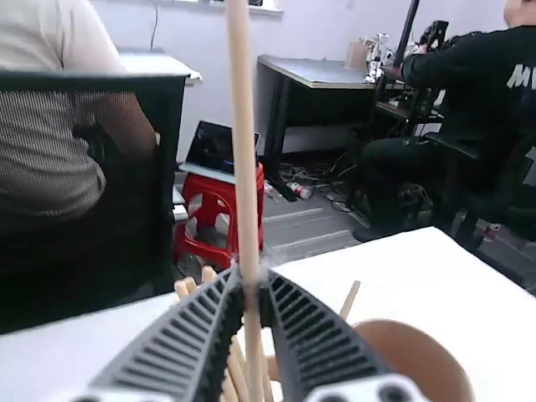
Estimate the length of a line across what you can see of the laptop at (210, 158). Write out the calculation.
True size ~ 20.4 cm
Edge pixels: (206, 177), (219, 125)
Size in pixels = sqrt((219 - 206)**2 + (177 - 125)**2) = 54 px
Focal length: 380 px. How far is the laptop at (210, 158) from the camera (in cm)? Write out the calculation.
Depth = focal length * true size / size in pixels = 380 * 20.4 / 54 = 143.6 cm
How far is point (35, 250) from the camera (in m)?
0.613
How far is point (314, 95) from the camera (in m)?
2.260
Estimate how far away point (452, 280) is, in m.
0.564
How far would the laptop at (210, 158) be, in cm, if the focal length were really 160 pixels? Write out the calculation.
Depth = focal length * true size / size in pixels = 160 * 20.4 / 54 = 60.4 cm
